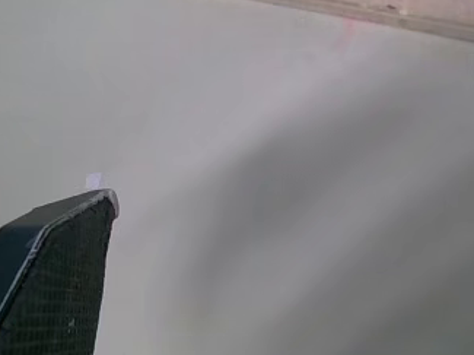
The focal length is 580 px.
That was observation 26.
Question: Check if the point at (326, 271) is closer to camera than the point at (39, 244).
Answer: nope

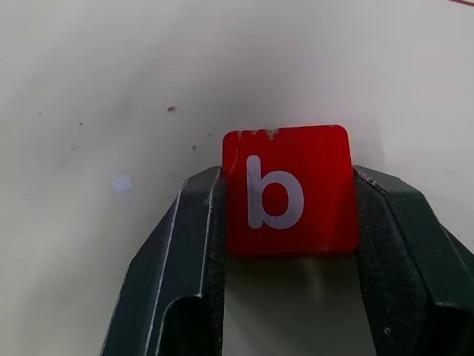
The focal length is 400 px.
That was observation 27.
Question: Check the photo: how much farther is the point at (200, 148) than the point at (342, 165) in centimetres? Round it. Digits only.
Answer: 2

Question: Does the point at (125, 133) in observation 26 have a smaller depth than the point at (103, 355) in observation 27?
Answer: nope

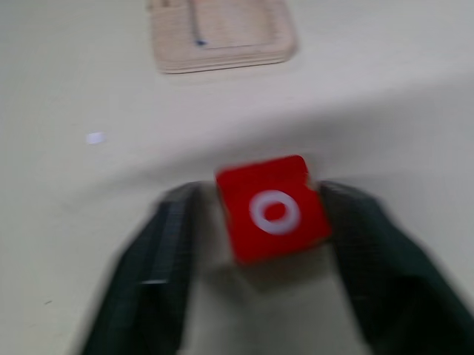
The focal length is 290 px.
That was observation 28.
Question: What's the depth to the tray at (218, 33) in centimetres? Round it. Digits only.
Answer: 13

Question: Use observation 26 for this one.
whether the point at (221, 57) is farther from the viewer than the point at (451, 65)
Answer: yep

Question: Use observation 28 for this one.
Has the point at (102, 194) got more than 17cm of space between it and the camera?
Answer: nope

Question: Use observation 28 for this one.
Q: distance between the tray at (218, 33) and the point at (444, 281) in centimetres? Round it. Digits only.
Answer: 12

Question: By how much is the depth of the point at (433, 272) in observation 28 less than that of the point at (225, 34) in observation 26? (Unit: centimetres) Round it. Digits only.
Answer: 12

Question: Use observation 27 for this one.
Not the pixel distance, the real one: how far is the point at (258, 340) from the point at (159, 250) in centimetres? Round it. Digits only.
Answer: 4

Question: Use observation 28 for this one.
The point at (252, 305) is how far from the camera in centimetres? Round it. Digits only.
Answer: 9

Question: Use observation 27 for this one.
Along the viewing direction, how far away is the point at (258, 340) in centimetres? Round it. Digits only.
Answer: 9

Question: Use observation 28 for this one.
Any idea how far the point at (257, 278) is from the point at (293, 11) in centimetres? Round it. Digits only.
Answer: 12

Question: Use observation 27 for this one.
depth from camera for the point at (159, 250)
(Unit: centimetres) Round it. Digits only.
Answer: 7

